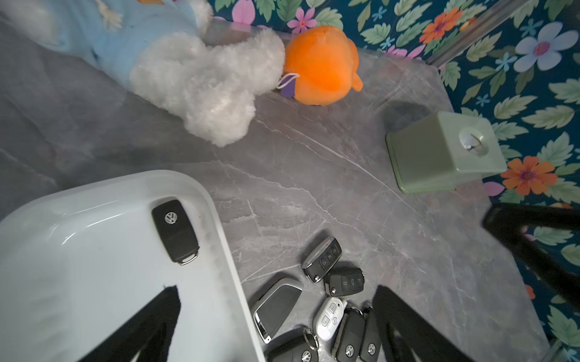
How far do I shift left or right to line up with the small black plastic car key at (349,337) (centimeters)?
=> 9.4 centimeters right or so.
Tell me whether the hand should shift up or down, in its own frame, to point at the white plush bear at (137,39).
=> Move up.
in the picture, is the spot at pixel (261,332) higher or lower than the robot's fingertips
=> The spot at pixel (261,332) is lower in the picture.
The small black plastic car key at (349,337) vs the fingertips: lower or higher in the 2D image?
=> The small black plastic car key at (349,337) is lower in the 2D image.
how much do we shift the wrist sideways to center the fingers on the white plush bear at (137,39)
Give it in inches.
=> From here, 5.3 inches left.
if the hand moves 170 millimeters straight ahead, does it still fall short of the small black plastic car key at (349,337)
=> no
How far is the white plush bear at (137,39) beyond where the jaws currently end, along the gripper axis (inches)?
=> Roughly 6.5 inches ahead of the tips.
